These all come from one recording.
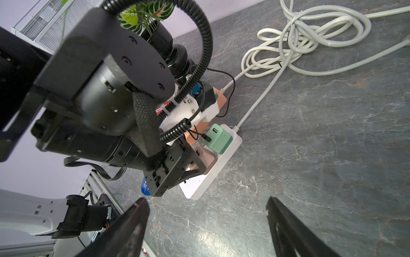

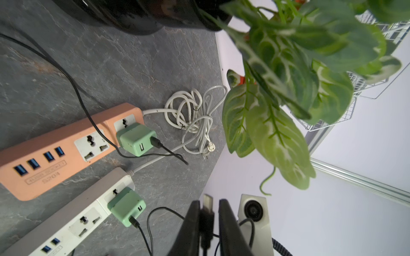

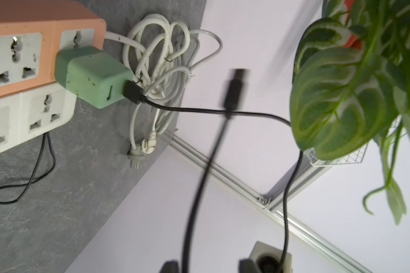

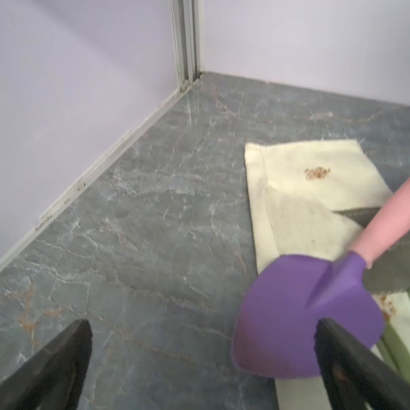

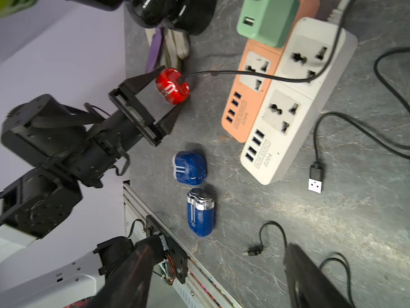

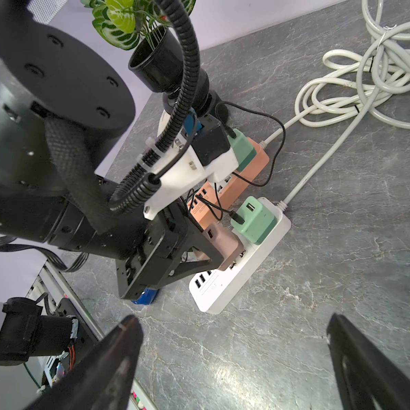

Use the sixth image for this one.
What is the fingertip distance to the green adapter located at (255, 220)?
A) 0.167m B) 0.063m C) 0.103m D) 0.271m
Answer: A
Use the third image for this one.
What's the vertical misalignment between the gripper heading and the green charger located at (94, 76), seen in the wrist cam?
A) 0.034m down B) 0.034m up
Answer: B
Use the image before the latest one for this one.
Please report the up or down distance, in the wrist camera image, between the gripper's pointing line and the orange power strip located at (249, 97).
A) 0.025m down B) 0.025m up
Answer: B
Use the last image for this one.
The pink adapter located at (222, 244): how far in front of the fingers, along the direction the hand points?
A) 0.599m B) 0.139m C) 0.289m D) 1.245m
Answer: B
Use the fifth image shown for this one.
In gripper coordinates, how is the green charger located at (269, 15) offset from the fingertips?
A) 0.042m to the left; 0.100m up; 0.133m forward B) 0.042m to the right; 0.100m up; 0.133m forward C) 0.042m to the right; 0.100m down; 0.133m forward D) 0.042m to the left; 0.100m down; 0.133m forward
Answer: B
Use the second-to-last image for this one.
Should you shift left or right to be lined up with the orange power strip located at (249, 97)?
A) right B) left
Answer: A
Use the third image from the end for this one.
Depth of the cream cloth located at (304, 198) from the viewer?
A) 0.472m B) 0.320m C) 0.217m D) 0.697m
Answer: C
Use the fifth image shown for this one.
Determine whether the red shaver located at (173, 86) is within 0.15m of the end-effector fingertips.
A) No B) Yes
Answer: A
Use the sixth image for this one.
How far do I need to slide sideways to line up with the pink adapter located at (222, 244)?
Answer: 0.012m to the left
